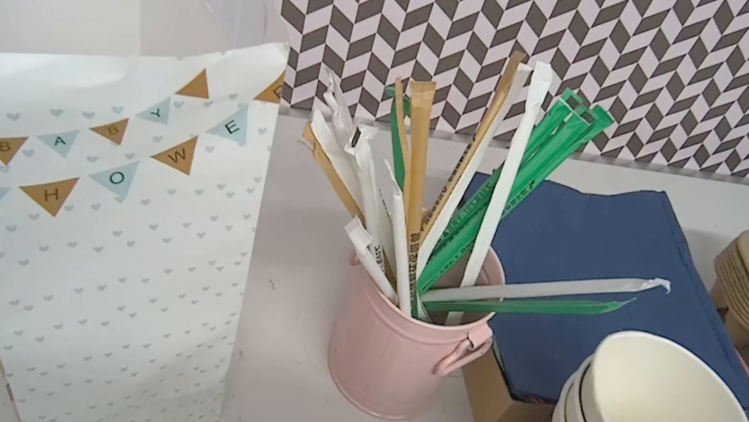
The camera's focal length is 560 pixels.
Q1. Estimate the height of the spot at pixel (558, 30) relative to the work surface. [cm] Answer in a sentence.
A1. Its height is 12.8 cm.

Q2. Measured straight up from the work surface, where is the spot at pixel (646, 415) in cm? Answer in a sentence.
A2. It's 11.9 cm up.

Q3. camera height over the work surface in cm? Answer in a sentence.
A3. The camera is at 37.2 cm.

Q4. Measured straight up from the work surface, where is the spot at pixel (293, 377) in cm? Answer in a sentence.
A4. Its height is 0.0 cm.

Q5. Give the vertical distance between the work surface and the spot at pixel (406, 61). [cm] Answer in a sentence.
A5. Its height is 6.8 cm.

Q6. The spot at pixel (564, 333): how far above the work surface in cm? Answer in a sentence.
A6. Its height is 5.9 cm.

